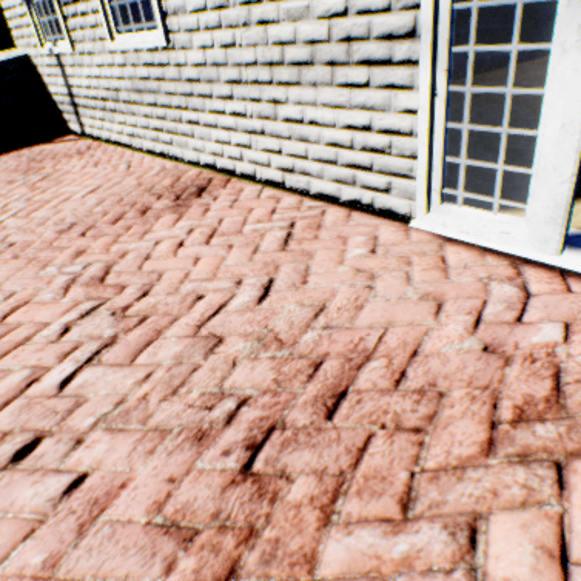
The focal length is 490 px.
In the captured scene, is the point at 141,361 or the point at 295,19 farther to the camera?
the point at 295,19

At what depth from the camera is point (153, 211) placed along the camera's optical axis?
370cm

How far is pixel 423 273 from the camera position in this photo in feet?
8.64

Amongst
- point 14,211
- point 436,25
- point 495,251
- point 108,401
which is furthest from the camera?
point 14,211

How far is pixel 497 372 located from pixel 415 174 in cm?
122

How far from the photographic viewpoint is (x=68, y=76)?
219 inches

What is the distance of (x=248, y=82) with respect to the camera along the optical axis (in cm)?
338

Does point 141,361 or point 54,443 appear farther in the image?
point 141,361

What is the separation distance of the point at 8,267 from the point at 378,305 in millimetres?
2440

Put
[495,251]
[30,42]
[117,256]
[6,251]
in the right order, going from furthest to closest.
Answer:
[30,42]
[6,251]
[117,256]
[495,251]

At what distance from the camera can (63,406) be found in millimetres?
1975

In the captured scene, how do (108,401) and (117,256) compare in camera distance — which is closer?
(108,401)

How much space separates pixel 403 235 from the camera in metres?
3.01

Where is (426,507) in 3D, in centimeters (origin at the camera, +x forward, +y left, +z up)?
(154, -39, -65)

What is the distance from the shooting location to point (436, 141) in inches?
104

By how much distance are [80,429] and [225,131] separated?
2.68 metres

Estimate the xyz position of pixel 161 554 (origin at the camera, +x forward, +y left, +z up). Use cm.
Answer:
(143, 39, -79)

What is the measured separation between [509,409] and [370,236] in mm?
1411

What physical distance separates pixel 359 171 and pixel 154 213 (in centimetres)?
157

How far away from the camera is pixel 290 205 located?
3531 millimetres

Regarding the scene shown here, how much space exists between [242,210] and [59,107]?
4290mm

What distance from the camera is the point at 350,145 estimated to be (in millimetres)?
3010

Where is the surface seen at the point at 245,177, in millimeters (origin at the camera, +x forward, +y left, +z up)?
(4165, 400, 950)
